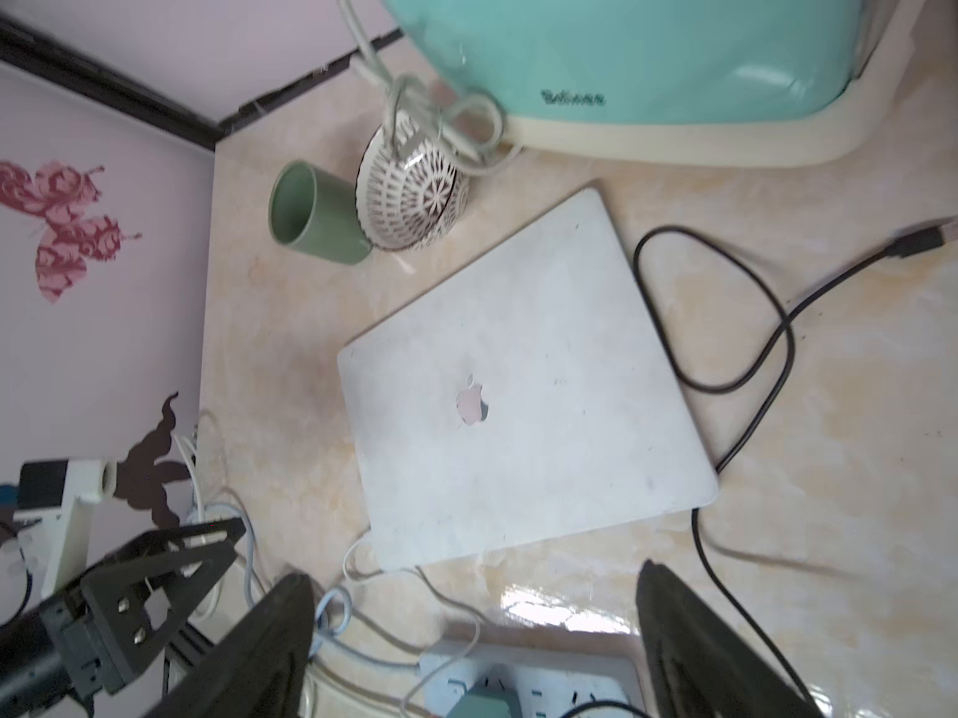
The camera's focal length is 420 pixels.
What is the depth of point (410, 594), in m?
0.39
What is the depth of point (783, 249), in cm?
24.9
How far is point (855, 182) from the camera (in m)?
0.23
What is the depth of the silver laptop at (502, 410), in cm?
32.9
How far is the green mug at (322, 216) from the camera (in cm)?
38.4
